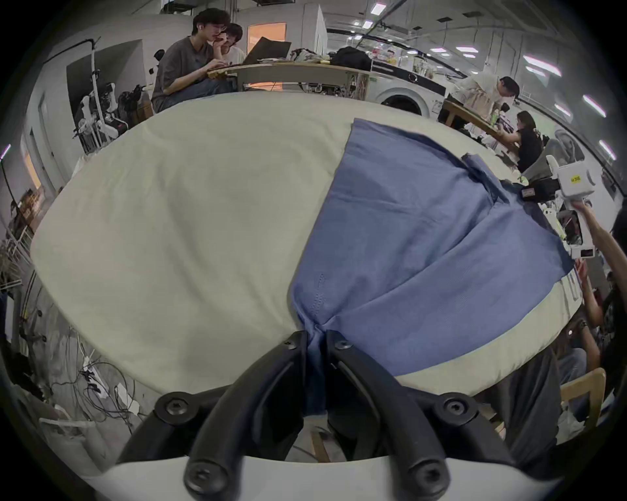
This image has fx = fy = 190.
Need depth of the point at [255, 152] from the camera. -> 21.0 centimeters
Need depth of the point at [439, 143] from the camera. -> 38.2 centimeters
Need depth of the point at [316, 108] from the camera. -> 39.7 centimeters
